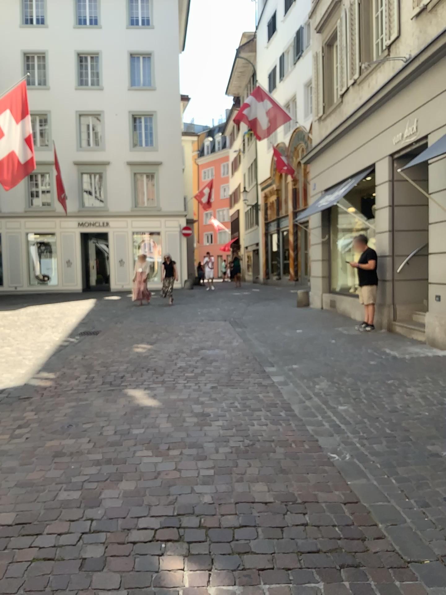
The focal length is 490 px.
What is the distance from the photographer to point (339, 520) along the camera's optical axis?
245 centimetres

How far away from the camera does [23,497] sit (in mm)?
2695

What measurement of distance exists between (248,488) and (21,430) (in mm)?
1987

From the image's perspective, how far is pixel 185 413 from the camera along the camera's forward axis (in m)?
4.09

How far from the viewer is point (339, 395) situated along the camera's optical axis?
4.57m

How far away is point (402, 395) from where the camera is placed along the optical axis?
4.47m

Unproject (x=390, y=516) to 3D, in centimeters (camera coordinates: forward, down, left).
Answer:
(251, 112, -84)

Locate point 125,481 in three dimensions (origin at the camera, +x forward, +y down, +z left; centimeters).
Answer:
(286, 107, 57)

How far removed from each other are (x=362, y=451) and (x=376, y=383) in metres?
1.62

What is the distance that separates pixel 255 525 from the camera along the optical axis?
7.87 ft

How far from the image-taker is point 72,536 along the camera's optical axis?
2.30m

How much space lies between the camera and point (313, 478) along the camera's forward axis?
292 centimetres

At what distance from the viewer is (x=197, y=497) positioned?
2.67m

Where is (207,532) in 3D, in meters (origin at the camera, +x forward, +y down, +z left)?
(2.34, 1.12, 0.08)

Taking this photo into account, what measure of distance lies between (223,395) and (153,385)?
76 centimetres
